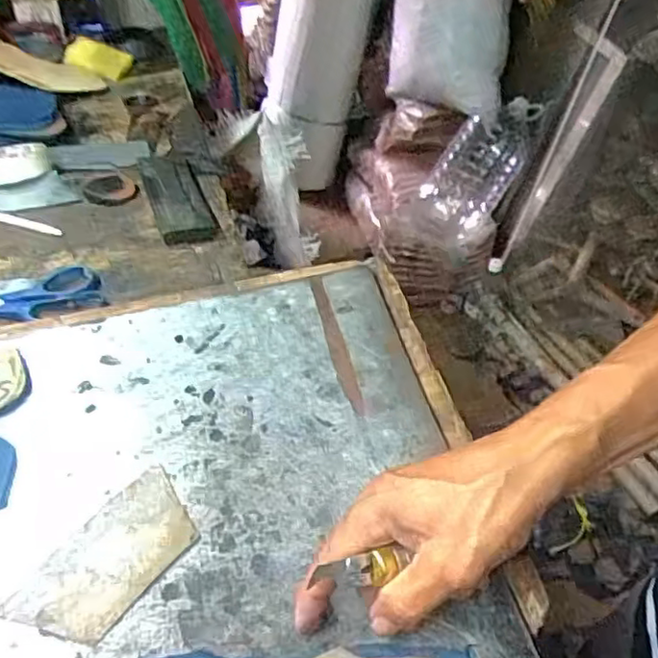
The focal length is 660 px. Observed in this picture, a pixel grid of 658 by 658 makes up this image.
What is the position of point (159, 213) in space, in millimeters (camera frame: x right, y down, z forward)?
(-170, -116, 661)

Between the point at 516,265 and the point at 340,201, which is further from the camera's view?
the point at 340,201

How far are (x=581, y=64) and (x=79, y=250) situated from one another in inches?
58.53

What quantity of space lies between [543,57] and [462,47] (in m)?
0.21

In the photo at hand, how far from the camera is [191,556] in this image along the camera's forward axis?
0.39 meters

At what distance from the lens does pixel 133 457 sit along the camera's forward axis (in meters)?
0.44

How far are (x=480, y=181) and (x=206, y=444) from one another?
1.47m

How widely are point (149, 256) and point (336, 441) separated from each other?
0.29 m

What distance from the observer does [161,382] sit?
47.9 cm

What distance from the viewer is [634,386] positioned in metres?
0.32

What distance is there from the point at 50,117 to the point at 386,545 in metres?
0.72

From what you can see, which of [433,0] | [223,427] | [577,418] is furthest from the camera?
[433,0]

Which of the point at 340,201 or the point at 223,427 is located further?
the point at 340,201

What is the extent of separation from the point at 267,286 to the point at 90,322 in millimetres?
142

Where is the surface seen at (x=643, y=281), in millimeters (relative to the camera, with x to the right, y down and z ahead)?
(799, -121, 1679)

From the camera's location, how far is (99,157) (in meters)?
0.79

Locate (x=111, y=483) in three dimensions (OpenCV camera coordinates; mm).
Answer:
(-140, 99, 423)

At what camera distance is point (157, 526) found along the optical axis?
1.310ft

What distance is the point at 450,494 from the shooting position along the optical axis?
313mm

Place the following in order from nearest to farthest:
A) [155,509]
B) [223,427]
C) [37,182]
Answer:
[155,509] < [223,427] < [37,182]

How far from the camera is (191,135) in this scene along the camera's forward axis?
85.5cm

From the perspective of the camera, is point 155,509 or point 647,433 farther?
point 155,509

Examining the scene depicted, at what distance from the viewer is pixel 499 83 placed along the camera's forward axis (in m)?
1.75
